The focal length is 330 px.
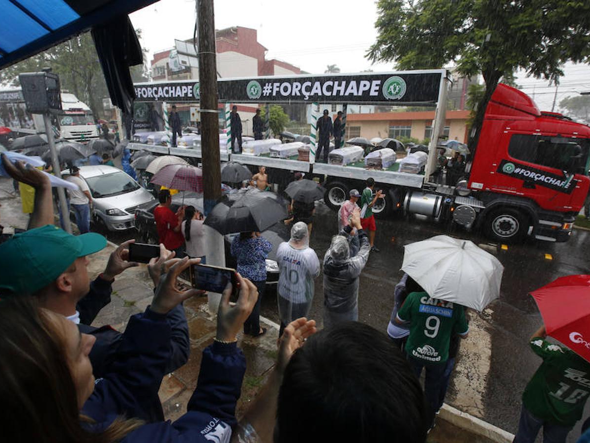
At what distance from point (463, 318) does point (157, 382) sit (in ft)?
8.08

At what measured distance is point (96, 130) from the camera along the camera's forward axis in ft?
83.1

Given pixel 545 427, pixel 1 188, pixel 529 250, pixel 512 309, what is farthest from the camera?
pixel 1 188

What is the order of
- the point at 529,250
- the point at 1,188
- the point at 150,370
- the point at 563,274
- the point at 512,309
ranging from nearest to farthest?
the point at 150,370, the point at 512,309, the point at 563,274, the point at 529,250, the point at 1,188

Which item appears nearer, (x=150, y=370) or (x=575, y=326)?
(x=150, y=370)

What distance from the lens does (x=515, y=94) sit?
7.94 m

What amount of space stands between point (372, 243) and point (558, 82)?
11.4 metres

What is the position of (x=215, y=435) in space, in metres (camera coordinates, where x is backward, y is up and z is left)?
(-1.11, -0.73, 0.27)

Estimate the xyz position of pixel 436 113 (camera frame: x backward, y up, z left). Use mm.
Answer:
(-8680, 2857, -3757)

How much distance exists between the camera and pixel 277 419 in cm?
98

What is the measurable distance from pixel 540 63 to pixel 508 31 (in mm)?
1648

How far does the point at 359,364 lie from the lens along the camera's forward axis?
0.88m

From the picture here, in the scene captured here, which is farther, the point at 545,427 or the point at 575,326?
the point at 545,427

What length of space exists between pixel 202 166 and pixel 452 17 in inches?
484

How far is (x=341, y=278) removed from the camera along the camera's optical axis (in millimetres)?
3309

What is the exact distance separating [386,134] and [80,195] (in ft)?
108

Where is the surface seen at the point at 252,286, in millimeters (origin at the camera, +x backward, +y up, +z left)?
(-1446, -286, 187)

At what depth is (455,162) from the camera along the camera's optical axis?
11.0 meters

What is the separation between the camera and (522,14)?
10217mm

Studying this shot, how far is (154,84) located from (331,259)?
1436 cm

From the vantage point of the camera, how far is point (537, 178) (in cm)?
787

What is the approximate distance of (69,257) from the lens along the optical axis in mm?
1648

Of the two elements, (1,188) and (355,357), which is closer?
(355,357)
